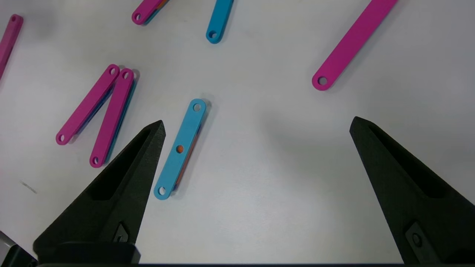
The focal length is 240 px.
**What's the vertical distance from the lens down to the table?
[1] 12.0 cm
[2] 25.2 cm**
[2] 25.2 cm

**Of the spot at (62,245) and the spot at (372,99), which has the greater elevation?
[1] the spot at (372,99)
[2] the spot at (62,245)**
[2] the spot at (62,245)

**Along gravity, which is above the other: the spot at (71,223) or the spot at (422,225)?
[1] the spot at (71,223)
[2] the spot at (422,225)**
[1] the spot at (71,223)

